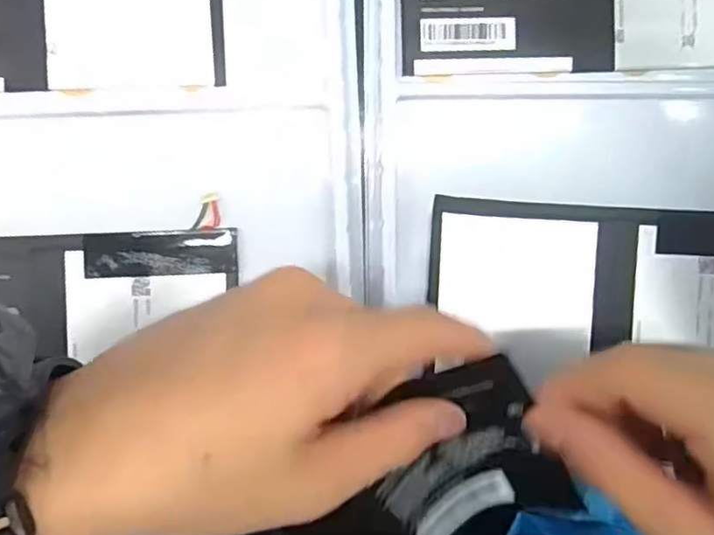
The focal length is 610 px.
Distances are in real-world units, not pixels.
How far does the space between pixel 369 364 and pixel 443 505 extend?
3.77 inches

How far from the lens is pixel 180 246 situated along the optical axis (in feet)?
0.93

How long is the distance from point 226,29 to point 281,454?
18.7cm

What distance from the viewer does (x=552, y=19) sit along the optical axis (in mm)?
271

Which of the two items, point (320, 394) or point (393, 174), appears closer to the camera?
point (320, 394)

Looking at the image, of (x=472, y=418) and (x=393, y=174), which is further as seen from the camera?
(x=393, y=174)

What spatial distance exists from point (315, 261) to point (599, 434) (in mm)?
139

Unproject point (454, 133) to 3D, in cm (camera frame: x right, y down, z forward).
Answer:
(4.5, -6.2, 27.8)

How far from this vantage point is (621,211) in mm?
289

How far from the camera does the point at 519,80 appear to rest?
0.28 metres

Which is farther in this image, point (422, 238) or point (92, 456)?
point (422, 238)

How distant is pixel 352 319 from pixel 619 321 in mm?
159

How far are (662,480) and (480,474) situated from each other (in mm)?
74

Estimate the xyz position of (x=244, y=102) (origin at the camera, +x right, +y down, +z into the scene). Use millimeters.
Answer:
(-51, -75, 273)

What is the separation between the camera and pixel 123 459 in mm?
180

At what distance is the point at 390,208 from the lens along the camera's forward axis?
277 millimetres

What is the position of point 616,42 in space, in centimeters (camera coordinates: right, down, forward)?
(12.0, -10.4, 27.5)

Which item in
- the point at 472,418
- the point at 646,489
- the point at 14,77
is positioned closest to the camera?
the point at 646,489

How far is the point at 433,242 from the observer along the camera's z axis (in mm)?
286

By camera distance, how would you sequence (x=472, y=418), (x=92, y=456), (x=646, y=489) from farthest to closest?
(x=472, y=418)
(x=646, y=489)
(x=92, y=456)

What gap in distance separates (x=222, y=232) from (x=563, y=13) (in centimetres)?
18.7

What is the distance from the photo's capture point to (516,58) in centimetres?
27.3

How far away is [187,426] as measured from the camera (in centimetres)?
18.0
